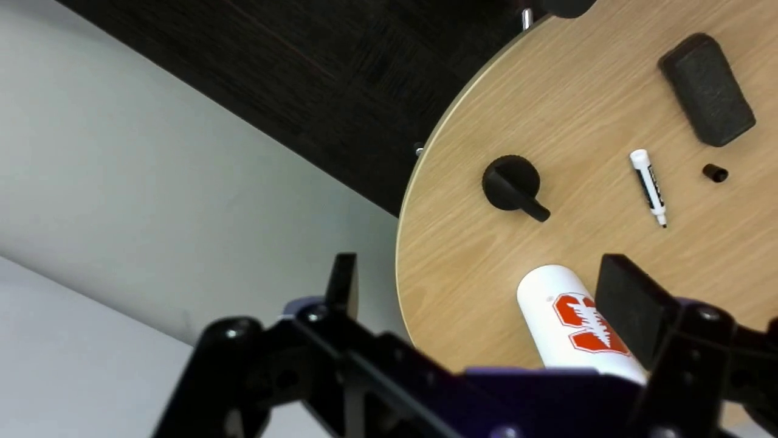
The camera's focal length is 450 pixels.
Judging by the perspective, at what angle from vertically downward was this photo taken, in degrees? 26°
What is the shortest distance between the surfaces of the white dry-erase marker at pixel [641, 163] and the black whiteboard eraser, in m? 0.051 metres
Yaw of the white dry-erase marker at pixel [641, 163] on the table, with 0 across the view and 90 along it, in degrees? 60°
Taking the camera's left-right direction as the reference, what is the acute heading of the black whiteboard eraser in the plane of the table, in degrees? 49°
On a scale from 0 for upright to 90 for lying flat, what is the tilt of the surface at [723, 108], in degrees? 88°
